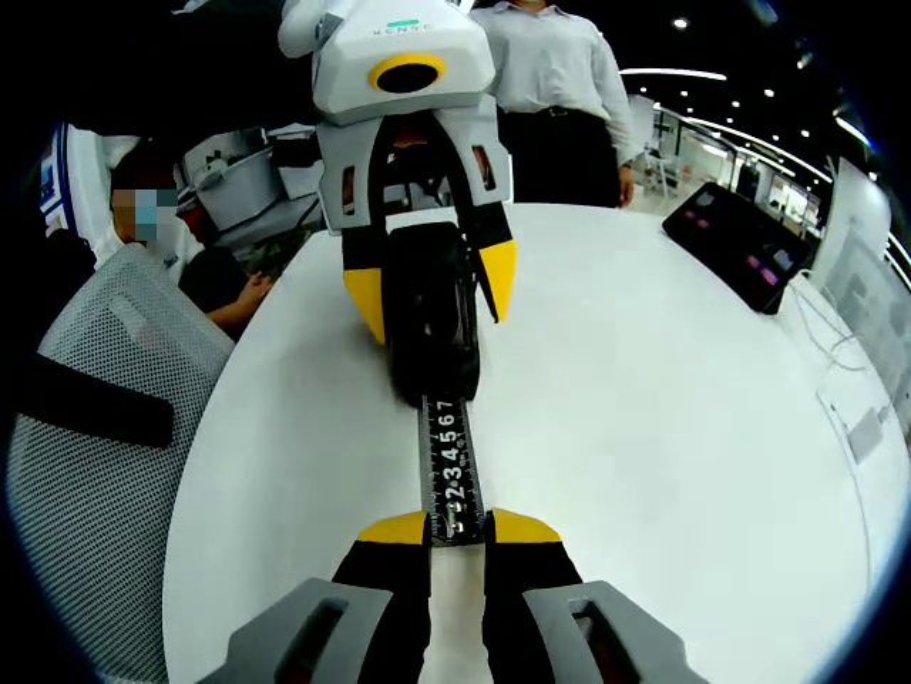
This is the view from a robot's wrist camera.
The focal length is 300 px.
The tape measure has a width of 2.4 centimetres.
The tape measure has a depth from the camera of 12.0 centimetres.
